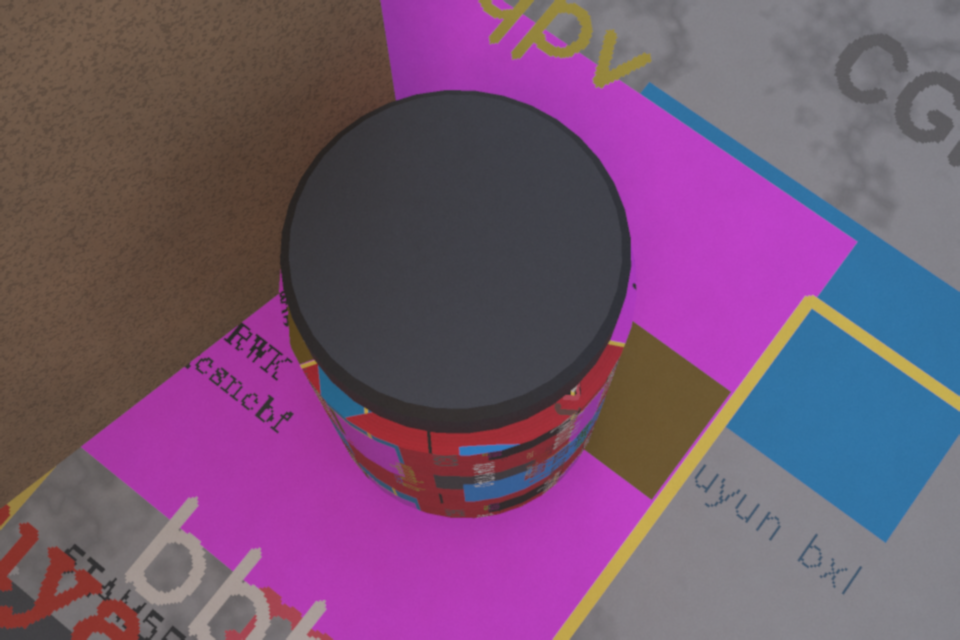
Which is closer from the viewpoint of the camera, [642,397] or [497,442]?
[497,442]

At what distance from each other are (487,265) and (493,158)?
22 mm

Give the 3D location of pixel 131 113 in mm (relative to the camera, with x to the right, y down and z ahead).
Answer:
(-64, -38, 241)

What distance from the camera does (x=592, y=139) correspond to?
1.241 ft

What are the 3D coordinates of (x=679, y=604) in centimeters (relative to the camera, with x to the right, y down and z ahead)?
(5.2, 7.4, 34.0)

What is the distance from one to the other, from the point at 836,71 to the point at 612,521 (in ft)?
0.491

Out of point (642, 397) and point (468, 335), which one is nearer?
point (468, 335)

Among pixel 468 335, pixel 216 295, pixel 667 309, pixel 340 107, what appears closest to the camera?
pixel 468 335

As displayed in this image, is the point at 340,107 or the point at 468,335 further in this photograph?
the point at 340,107

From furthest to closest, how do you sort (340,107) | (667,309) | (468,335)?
(667,309)
(340,107)
(468,335)

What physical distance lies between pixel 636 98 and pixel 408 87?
0.220 feet

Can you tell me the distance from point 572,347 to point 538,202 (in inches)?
1.16

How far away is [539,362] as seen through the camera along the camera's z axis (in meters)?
0.240

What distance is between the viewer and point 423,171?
0.824 feet

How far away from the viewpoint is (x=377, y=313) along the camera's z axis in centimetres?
24.3

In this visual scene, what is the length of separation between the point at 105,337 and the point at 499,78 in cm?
14.2

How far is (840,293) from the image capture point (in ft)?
1.195

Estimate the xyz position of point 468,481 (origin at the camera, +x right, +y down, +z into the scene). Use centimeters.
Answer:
(-0.3, 3.5, 28.5)

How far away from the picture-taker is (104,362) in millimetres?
320

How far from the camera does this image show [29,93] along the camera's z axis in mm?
215

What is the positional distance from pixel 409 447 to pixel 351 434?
0.98 inches

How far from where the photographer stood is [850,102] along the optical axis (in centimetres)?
38.1

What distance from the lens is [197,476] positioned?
0.351 m
